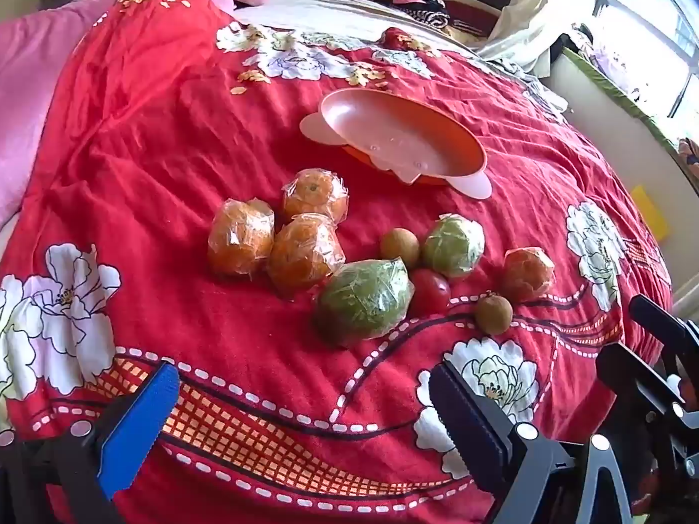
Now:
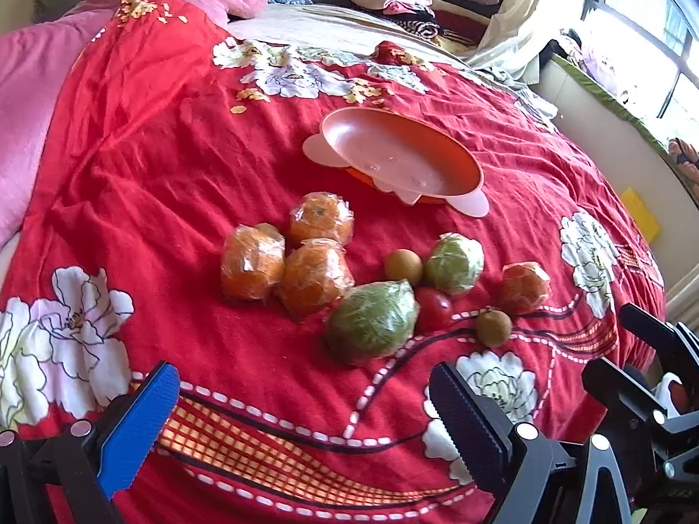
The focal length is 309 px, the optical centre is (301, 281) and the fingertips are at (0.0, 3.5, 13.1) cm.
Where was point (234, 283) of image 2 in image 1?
[220, 257]
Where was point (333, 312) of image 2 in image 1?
[323, 289]
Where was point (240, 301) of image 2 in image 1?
[227, 276]
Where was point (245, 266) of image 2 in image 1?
[231, 240]
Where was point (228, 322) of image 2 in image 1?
[214, 298]
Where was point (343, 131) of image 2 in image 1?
[343, 111]
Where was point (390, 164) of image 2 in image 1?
[390, 145]
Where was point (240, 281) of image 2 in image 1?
[227, 255]
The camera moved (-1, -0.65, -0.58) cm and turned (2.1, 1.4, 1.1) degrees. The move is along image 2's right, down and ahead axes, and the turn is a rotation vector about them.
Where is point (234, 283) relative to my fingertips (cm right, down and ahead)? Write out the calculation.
Match in image 1: (220, 257)
Lens distortion: small
With the camera's turn undone = (220, 257) rotated by (-2.1, -1.4, -1.1) degrees = (212, 270)
Parallax in x = 212 - 234 = -22 px
Pixels from centre = 212 - 301 = -89 px
Depth = (focal length · move right - pixels from centre · move ahead) / parallax = (309 · (-1) - (-89) · (-0.58)) / (-22) = (-309 - 51.62) / (-22) = -360.62 / (-22) = 16.4 cm
Right of the camera = (x - centre x) · depth / focal length = (234 - 301) · 16.4 / 309 = -3.6 cm
Down from the camera = (y - centre y) · depth / focal length = (283 - 281) · 16.4 / 309 = 0.1 cm
From the fingertips = (right, down, depth) - fingertips = (-3.6, 0.1, 16.4) - (0.0, 3.5, 13.1) = (-3.6, -3.4, 3.3) cm
Between the fingers? no
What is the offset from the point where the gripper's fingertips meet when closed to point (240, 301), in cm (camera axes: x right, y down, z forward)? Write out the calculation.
Match in image 1: (227, 276)
Lens distortion: small
With the camera's turn undone = (227, 276) rotated by (-2.1, -1.4, -1.1) degrees = (219, 289)
Parallax in x = 219 - 240 = -21 px
Pixels from centre = 219 - 301 = -82 px
Depth = (focal length · move right - pixels from centre · move ahead) / parallax = (309 · (-1) - (-82) · (-0.58)) / (-21) = (-309 - 47.56) / (-21) = -356.56 / (-21) = 17.0 cm
Right of the camera = (x - centre x) · depth / focal length = (240 - 301) · 17.0 / 309 = -3.4 cm
Down from the camera = (y - centre y) · depth / focal length = (301 - 281) · 17.0 / 309 = 1.1 cm
From the fingertips = (right, down, depth) - fingertips = (-3.4, 1.1, 17.0) - (0.0, 3.5, 13.1) = (-3.4, -2.4, 3.9) cm
Between the fingers? no
